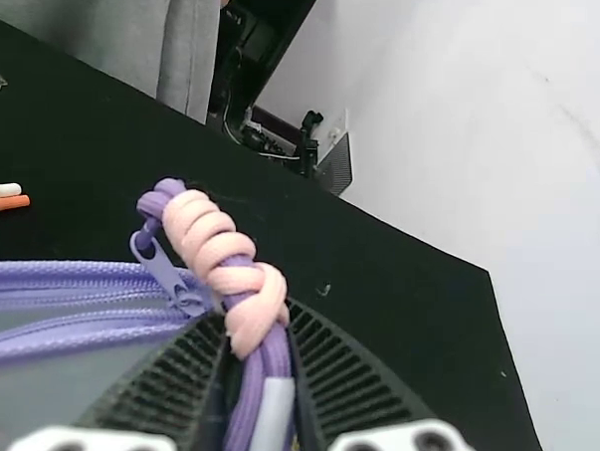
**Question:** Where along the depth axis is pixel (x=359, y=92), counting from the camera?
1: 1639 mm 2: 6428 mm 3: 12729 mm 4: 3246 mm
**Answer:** 1

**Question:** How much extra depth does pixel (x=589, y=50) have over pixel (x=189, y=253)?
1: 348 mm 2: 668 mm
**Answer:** 2

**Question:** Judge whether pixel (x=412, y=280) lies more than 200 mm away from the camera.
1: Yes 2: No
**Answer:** 1

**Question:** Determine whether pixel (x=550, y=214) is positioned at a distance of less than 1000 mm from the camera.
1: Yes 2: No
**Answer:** 1

